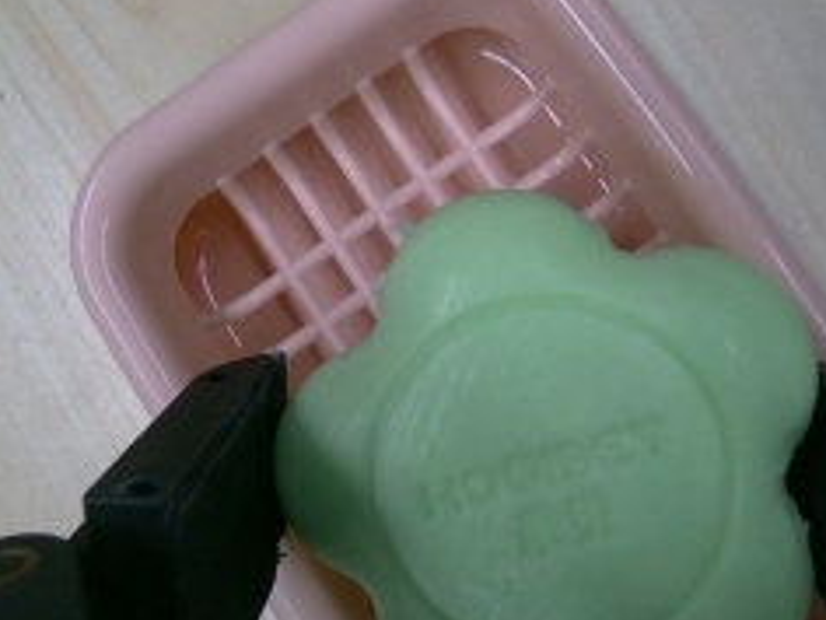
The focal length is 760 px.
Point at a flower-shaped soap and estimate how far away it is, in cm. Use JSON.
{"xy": [533, 453], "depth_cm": 7.7}
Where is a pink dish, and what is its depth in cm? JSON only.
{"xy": [456, 78], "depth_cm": 11.9}
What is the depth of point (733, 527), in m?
0.08
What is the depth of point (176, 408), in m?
0.08
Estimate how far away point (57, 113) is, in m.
0.14
